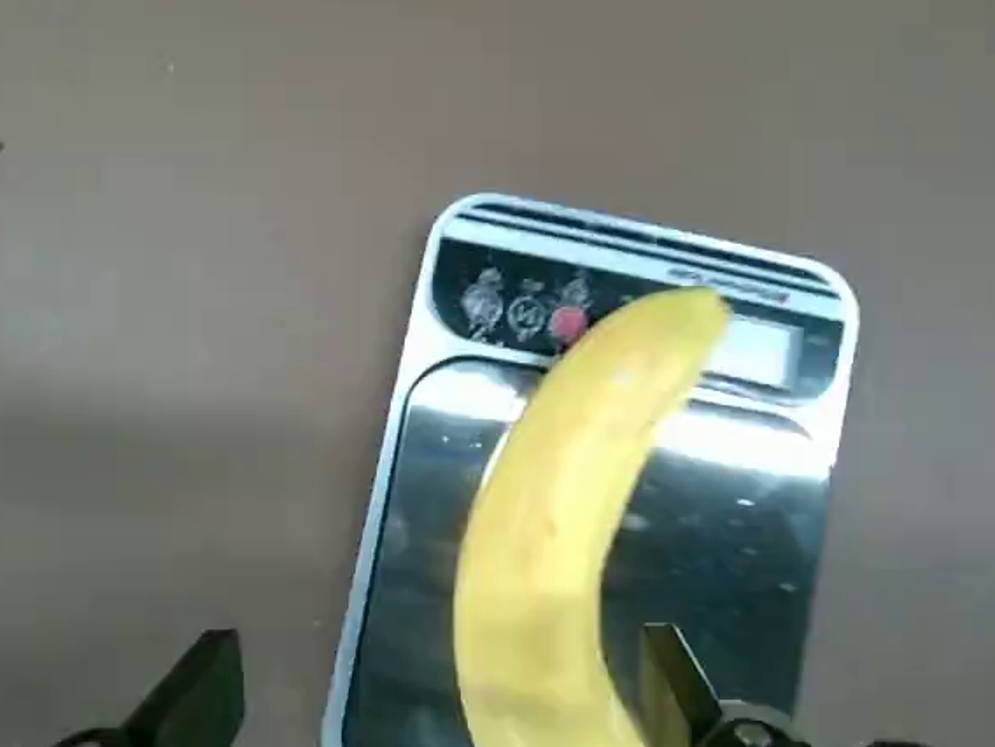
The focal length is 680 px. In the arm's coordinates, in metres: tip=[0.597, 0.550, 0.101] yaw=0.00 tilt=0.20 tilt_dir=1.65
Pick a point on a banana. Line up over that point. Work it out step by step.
Banana: pixel (559, 530)
Spot straight below the gripper: (456, 597)
Gap right in the image ≈ 0.029 m
Gap up in the image ≈ 0.020 m
Image right, in the arm's axes = (cos(yaw), sin(yaw)) = (cos(0.00), sin(0.00)) = (1.000, 0.000)
Image up, in the arm's axes = (-sin(yaw), cos(yaw)) = (0.000, 1.000)
Move = gap right × image right + gap up × image up = 0.029 × (1.000, 0.000) + 0.020 × (0.000, 1.000) = (0.029, 0.020) m
Target = tip + move = (0.597, 0.550) + (0.029, 0.020) = (0.626, 0.570) m
Distance to move = √(0.029² + 0.020²) = 0.035 m
Lined up already (within 0.02 m)? 0.035 ≥ 0.02, so no
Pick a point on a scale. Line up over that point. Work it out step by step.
Scale: pixel (445, 498)
Spot straight below the gripper: (456, 597)
Gap right in the image ≈ -0.005 m
Gap up in the image ≈ 0.026 m
Image right, in the arm's axes = (cos(yaw), sin(yaw)) = (cos(0.00), sin(0.00)) = (1.000, 0.000)
Image up, in the arm's axes = (-sin(yaw), cos(yaw)) = (0.000, 1.000)
Move = gap right × image right + gap up × image up = -0.005 × (1.000, 0.000) + 0.026 × (0.000, 1.000) = (-0.005, 0.026) m
Target = tip + move = (0.597, 0.550) + (-0.005, 0.026) = (0.592, 0.576) m
Distance to move = √((-0.005)² + 0.026²) = 0.026 m
Lined up already (within 0.02 m)? 0.026 ≥ 0.02, so no
